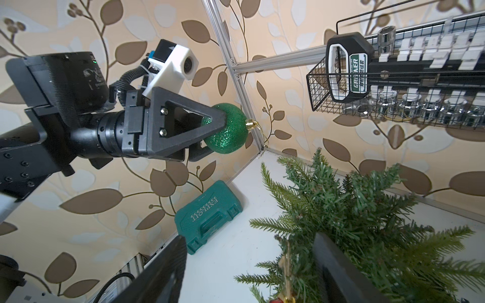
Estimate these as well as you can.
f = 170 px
What forward distance along the tool axis separates the fingertips from the round green glitter bauble? (in centimetres)
That'd be 10.7 cm.
Before grasping the round green glitter bauble, should you move the gripper right? (yes/no)
No.
What vertical correction in the tool frame aligns the tool tip with the round green glitter bauble? (in centimetres)
Move 2.3 cm up.
